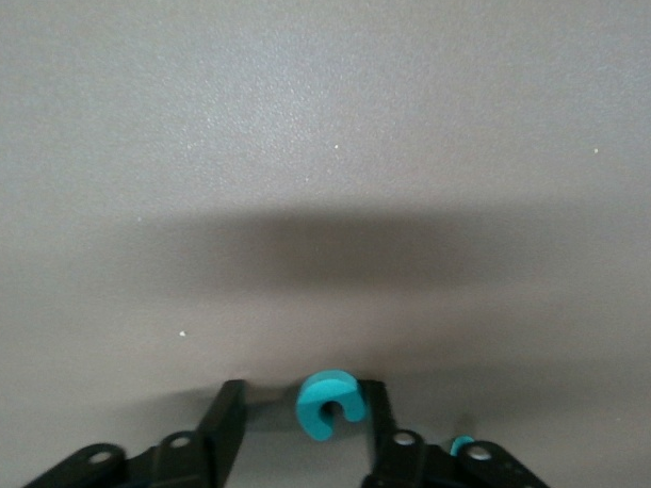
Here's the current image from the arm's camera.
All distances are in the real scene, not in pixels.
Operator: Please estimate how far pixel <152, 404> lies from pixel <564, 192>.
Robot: ~0.169 m
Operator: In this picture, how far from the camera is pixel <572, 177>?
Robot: ~0.144 m
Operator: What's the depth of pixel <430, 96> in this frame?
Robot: ~0.138 m
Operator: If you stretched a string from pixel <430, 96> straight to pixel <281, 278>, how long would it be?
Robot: ~0.081 m
